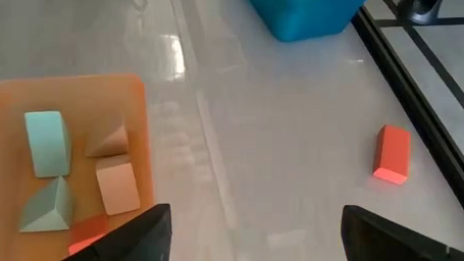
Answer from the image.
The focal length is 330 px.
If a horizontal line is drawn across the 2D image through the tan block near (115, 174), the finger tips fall below it.
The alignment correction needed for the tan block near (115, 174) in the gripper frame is 10.0 centimeters to the left and 4.7 centimeters down.
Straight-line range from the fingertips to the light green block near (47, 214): 20.1 centimeters.
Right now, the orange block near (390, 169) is 27.2 centimeters from the gripper tips.
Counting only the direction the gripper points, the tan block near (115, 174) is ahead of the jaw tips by 16.5 centimeters.
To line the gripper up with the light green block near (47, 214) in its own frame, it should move 14.3 centimeters to the left and 6.4 centimeters down.
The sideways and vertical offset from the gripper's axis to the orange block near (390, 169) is 15.7 centimeters to the right and 6.1 centimeters down.
